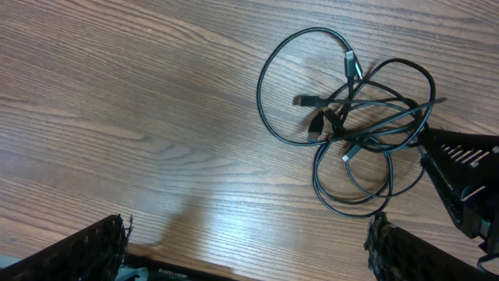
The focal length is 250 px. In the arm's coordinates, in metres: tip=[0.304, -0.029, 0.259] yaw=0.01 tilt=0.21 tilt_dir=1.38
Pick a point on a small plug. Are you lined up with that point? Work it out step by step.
Small plug: pixel (316, 127)
Where the gripper would land: (241, 117)
Gap right in the image ≈ 0.098 m
Gap up in the image ≈ -0.009 m
Image right, in the arm's axes = (cos(yaw), sin(yaw)) = (cos(0.01), sin(0.01)) = (1.000, 0.010)
Image up, in the arm's axes = (-sin(yaw), cos(yaw)) = (-0.010, 1.000)
Move = gap right × image right + gap up × image up = 0.098 × (1.000, 0.010) + (-0.009) × (-0.010, 1.000) = (0.098, -0.008) m
Goal = tip + move = (0.304, -0.029) + (0.098, -0.008) = (0.402, -0.037) m
Distance to move = √(0.098² + (-0.008)²) = 0.098 m
Lined up (within 0.02 m)? 0.098 ≥ 0.02, so no
